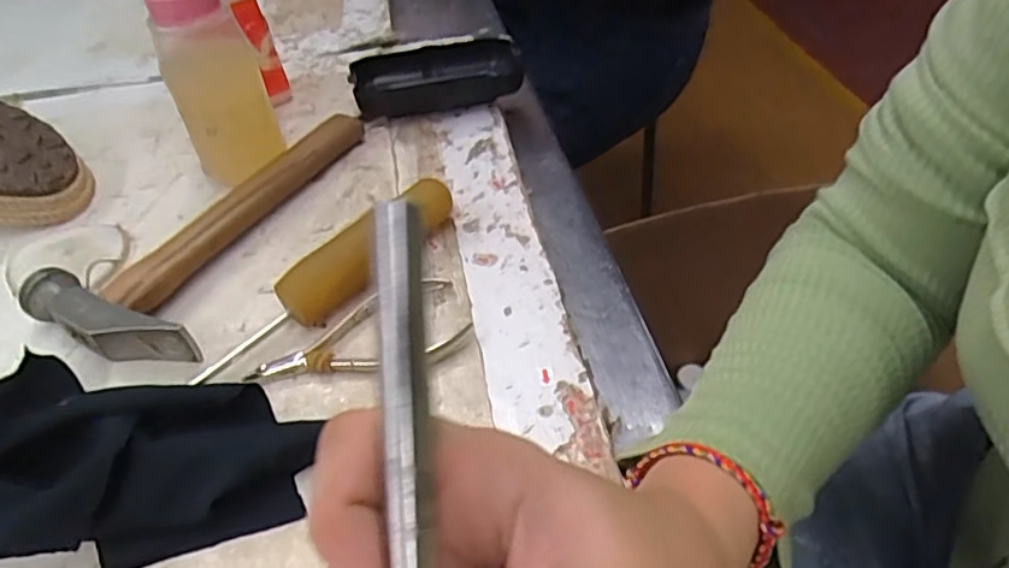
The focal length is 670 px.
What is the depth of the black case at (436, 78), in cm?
45.3
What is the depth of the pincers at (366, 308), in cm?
31.3
